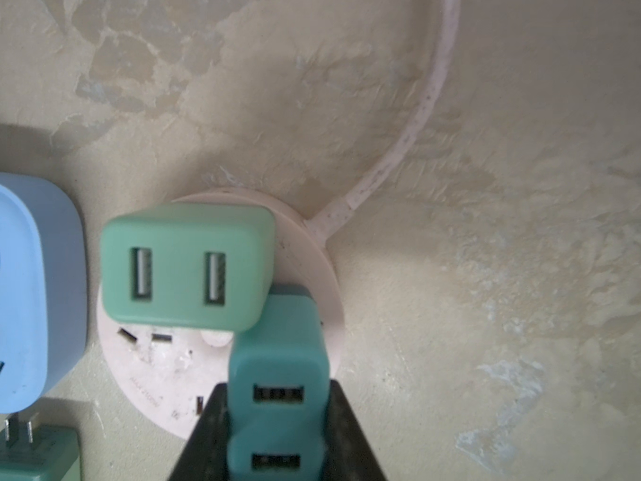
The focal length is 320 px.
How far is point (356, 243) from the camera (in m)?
0.147
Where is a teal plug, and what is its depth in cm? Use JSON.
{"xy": [278, 388], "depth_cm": 7.9}
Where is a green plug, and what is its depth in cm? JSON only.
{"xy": [25, 469], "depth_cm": 14.9}
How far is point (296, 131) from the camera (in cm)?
14.1
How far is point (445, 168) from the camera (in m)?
0.140
